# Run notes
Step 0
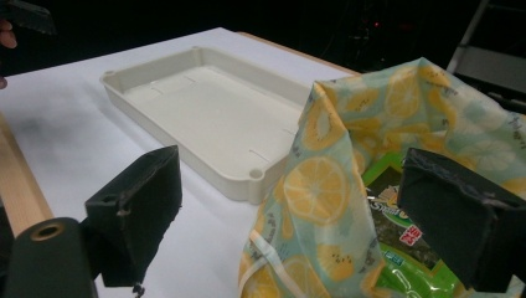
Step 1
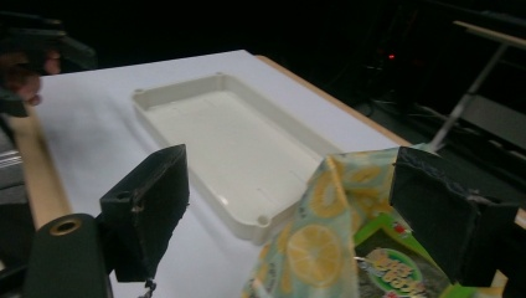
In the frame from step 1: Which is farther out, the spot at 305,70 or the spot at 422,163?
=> It would be the spot at 305,70.
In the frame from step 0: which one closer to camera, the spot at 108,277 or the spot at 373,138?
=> The spot at 108,277, by the look of it.
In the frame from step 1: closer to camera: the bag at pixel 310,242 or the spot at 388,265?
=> Should be the bag at pixel 310,242.
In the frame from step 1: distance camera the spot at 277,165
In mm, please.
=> Approximately 406 millimetres.
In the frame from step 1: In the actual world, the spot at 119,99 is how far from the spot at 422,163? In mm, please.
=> 510 millimetres or so.
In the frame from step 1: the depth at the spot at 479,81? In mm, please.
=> Somewhere near 1415 millimetres.
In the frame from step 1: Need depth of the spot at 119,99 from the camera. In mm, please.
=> 480 millimetres or so.
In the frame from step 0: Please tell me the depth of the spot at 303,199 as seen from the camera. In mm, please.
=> That's 185 millimetres.
